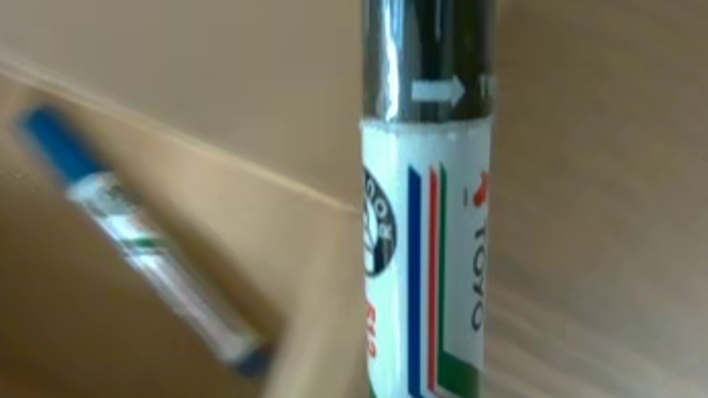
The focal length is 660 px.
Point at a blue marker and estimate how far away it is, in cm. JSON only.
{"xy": [96, 190], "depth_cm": 26.4}
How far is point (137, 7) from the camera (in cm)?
17.0
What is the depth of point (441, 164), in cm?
6.8
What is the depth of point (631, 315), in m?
0.244
